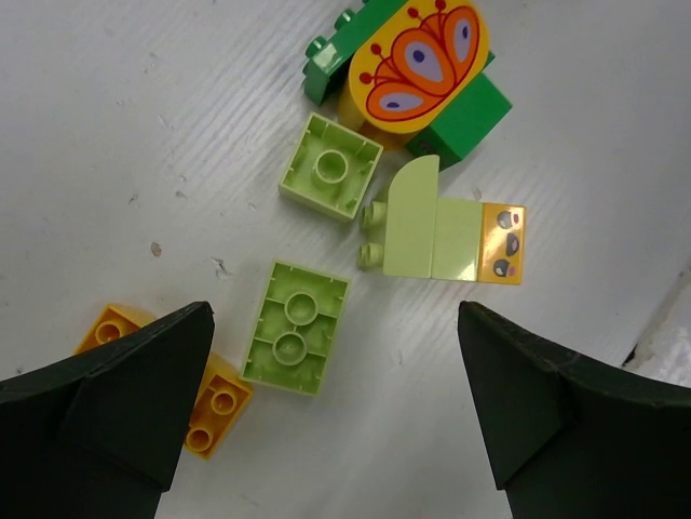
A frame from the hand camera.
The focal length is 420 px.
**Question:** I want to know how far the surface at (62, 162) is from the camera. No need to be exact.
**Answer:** It's about 17 centimeters away.

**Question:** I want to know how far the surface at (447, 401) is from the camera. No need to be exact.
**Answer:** It's about 20 centimeters away.

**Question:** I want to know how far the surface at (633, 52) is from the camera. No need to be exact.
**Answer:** It's about 21 centimeters away.

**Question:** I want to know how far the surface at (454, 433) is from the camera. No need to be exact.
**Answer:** It's about 20 centimeters away.

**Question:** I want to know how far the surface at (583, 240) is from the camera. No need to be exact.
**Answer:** It's about 21 centimeters away.

